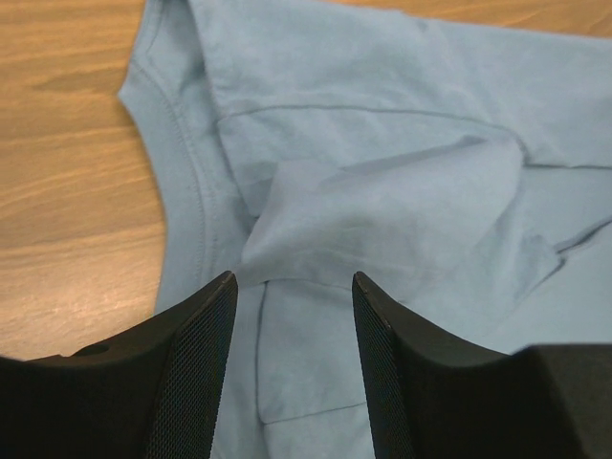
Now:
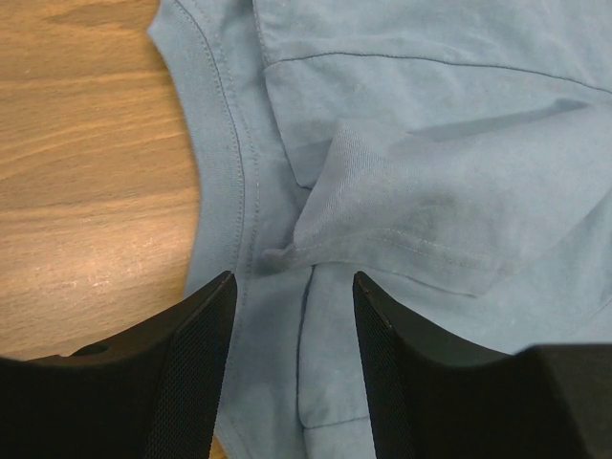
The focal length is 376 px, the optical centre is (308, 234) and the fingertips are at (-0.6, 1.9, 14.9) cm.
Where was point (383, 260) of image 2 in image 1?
[324, 275]
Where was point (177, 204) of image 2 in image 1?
[146, 237]
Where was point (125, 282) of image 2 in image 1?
[102, 307]
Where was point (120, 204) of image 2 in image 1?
[96, 239]
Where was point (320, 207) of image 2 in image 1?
[266, 233]
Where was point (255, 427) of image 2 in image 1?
[222, 427]
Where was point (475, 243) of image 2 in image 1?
[397, 256]
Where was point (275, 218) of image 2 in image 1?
[231, 245]
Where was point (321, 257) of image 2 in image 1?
[272, 275]
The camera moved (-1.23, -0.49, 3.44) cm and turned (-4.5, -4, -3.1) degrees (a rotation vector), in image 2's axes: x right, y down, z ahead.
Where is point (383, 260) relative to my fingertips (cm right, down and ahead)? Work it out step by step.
Match in image 1: (324, 275)
Lens distortion: small
With the camera's turn undone = (324, 275) rotated by (4.5, 4, 3.1) degrees = (349, 247)
Disparity in x = 349 - 383 = -34 px
Pixels from centre = 349 - 308 = 41 px
Depth = (focal length * move right - pixels from centre * move ahead) / disparity = (376 * (-1.23) - 41 * 3.44) / (-34) = (-462.48 - 141.04) / (-34) = -603.52 / (-34) = 17.8 cm
Right of the camera = (x - centre x) * depth / focal length = (383 - 308) * 17.8 / 376 = 3.6 cm
Down from the camera = (y - centre y) * depth / focal length = (260 - 234) * 17.8 / 376 = 1.2 cm
From the fingertips = (right, down, depth) - fingertips = (3.6, 1.2, 17.8) - (-0.6, 1.9, 14.9) = (4.2, -0.7, 2.9) cm
Between the fingers? no
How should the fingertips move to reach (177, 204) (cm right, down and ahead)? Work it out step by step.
Match in image 1: (146, 237)
Lens distortion: small
With the camera's turn undone = (146, 237) rotated by (4.5, 4, 3.1) degrees = (177, 200)
Disparity in y = 200 - 204 = -4 px, too small to triangulate
Estimated depth ≈ 17.3 cm
Right of the camera = (x - centre x) * depth / focal length = (177 - 308) * 17.3 / 376 = -6.0 cm
Down from the camera = (y - centre y) * depth / focal length = (204 - 234) * 17.3 / 376 = -1.4 cm
From the fingertips = (right, down, depth) - fingertips = (-6.0, -1.4, 17.3) - (-0.6, 1.9, 14.9) = (-5.4, -3.3, 2.4) cm
Between the fingers? no
